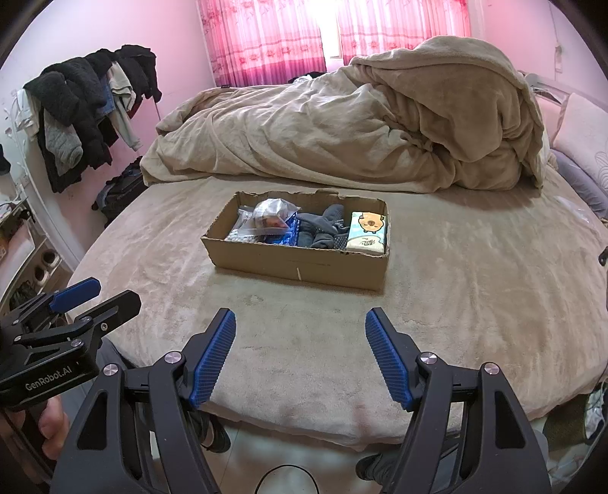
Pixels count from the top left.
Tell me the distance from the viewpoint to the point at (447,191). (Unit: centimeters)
Approximately 45.8 cm.
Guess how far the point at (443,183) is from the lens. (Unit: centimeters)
It's 44.8 cm away.
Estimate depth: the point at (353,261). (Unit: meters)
It's 0.266 m away.
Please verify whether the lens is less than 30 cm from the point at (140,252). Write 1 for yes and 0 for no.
0
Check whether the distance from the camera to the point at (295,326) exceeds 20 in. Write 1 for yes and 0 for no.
0
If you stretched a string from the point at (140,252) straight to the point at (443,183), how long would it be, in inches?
27.1 in
